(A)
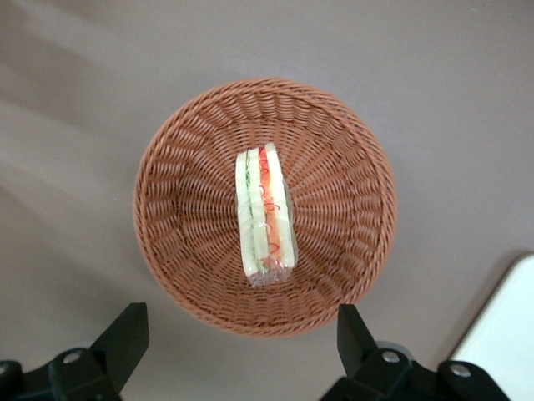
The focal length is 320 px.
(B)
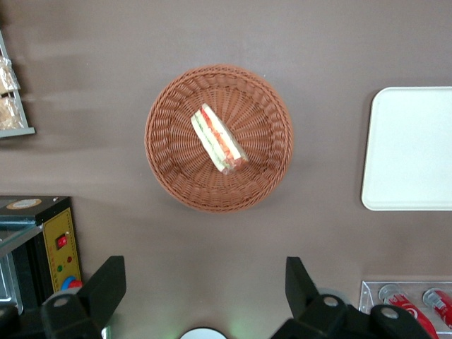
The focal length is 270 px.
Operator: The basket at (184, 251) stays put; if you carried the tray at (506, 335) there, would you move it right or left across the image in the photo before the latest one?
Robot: Left.
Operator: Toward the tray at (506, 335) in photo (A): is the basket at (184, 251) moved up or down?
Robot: Down.
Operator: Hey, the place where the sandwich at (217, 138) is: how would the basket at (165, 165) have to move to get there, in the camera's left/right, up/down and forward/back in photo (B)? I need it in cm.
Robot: Right 11.3 cm, up 4.6 cm, back 8.3 cm.
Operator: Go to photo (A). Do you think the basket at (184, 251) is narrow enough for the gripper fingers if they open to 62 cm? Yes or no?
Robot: Yes.
